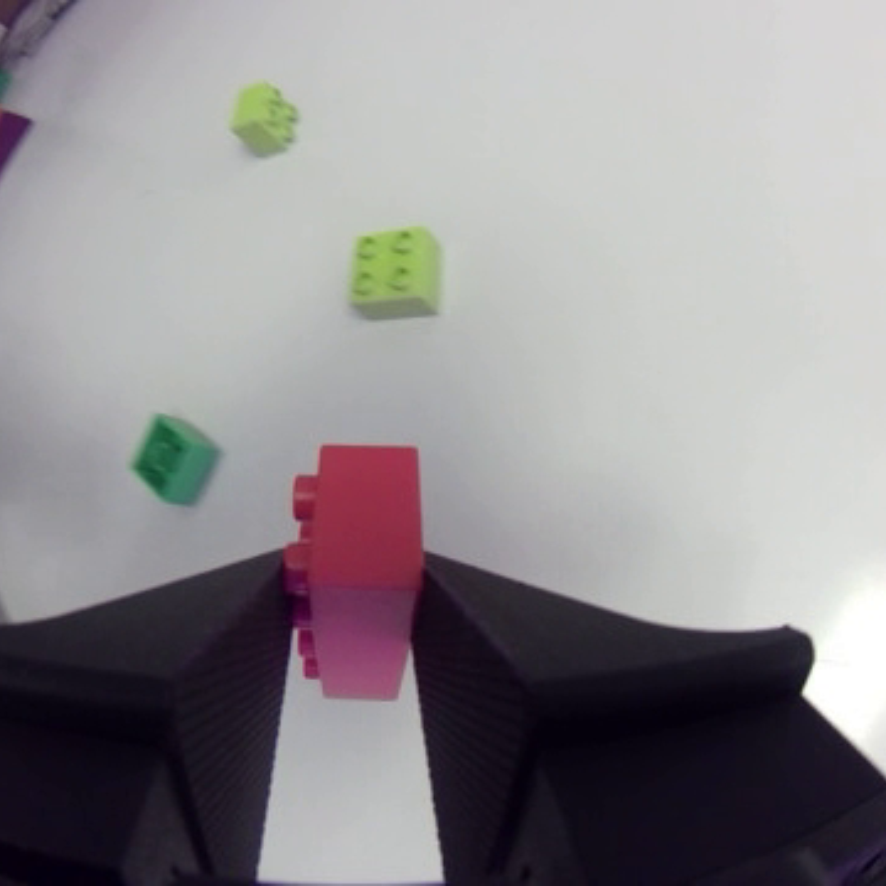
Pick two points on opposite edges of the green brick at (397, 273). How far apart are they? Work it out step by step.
Real span ≈ 3.4 cm
Opposite edges: (353, 273), (439, 273)
Span in the image = 439 − 353 = 86 px
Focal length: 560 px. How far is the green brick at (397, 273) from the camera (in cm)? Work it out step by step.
Depth = focal length × real span / span in the image = 560 × 3.4 / 86 = 22.1 cm
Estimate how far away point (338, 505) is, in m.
0.107
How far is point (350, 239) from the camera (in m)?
0.250
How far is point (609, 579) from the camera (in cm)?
16.7
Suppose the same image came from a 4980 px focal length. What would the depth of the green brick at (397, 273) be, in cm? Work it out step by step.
Depth = focal length × real span / span in the image = 4980 × 3.4 / 86 = 196.9 cm
